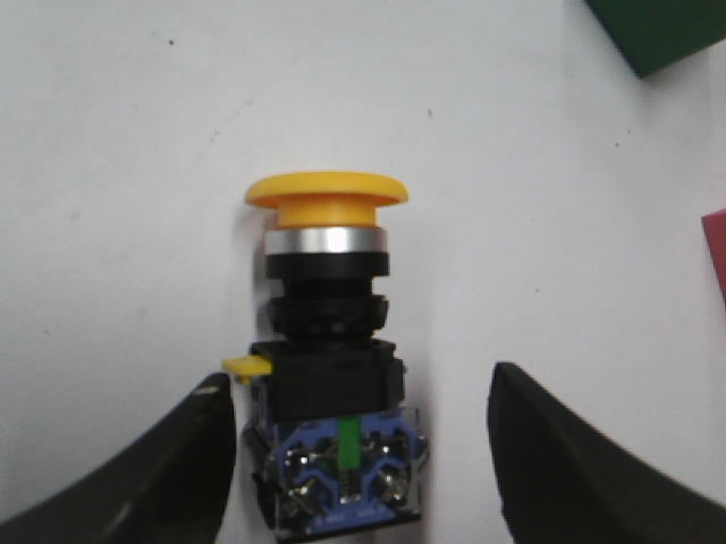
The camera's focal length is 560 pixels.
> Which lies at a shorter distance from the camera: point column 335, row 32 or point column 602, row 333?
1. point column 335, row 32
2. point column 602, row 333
1
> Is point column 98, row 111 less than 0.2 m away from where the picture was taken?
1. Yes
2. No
1
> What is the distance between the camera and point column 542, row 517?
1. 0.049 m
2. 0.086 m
2
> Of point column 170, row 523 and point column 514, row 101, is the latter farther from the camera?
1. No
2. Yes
2
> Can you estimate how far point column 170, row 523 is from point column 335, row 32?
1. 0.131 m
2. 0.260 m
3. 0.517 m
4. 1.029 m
1
